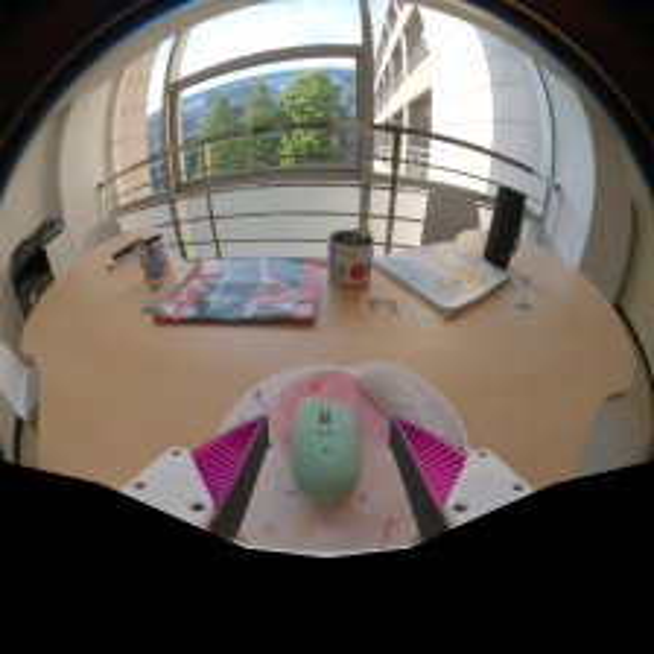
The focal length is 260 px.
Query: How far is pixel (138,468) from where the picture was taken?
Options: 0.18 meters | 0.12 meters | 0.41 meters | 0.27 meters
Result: 0.18 meters
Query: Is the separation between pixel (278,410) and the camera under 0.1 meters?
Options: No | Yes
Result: No
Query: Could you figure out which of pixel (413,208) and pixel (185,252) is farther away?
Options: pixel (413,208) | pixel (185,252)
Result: pixel (185,252)
